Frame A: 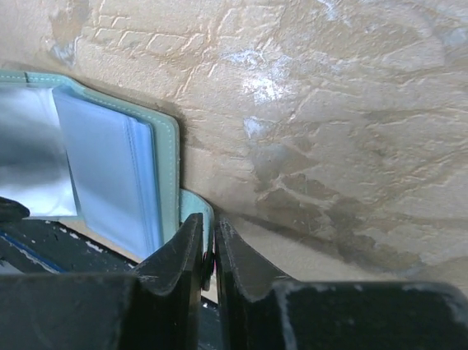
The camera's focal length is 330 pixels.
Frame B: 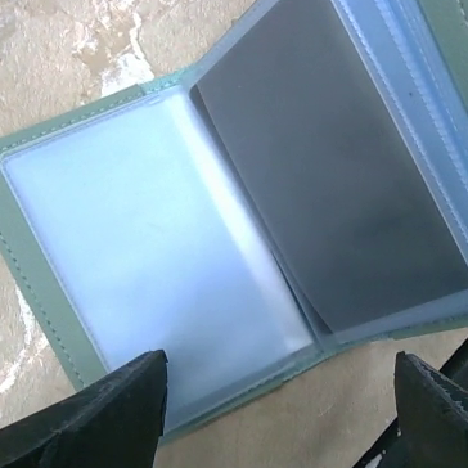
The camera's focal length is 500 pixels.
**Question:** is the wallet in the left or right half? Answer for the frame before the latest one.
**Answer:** Left

